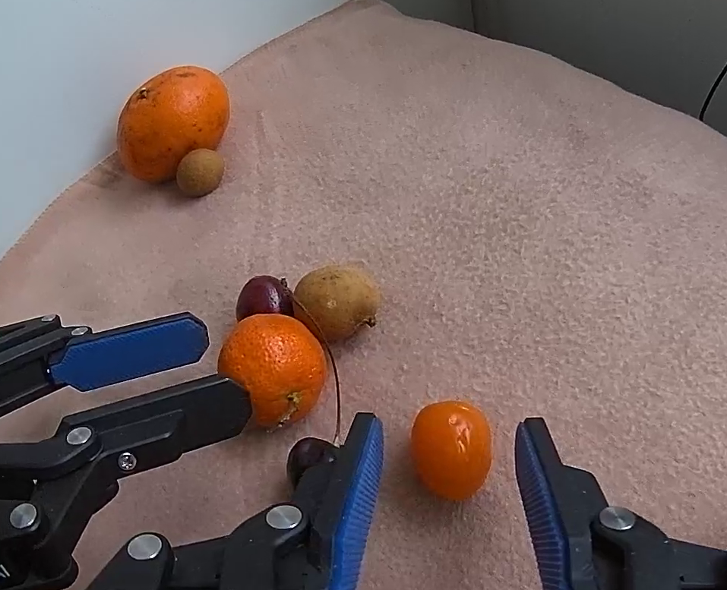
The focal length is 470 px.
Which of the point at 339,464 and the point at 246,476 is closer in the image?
the point at 339,464

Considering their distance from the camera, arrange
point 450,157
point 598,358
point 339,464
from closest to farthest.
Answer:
1. point 339,464
2. point 598,358
3. point 450,157

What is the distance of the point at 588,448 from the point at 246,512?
114 millimetres

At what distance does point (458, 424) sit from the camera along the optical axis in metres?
0.124

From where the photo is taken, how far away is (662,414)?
0.124 m

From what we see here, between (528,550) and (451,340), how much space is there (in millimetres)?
75

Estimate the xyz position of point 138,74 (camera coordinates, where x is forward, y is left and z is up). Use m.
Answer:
(0.264, 0.157, 0.146)

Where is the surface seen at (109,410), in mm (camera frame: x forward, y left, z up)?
(106, 67, -28)

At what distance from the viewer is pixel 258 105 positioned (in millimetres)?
276

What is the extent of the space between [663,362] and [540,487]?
0.082 metres

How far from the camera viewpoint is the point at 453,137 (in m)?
0.213

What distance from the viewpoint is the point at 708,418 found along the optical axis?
0.118 m

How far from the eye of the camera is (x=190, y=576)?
0.218ft

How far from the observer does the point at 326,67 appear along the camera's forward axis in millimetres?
281

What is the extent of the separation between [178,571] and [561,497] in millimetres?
73

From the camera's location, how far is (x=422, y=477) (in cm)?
12.7

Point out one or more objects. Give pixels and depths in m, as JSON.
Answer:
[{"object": "kumquat", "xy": [451, 448], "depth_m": 0.121}, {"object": "large orange", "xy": [174, 123], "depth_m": 0.227}, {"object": "pink blanket", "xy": [592, 257], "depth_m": 0.160}]

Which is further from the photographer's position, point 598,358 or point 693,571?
point 598,358
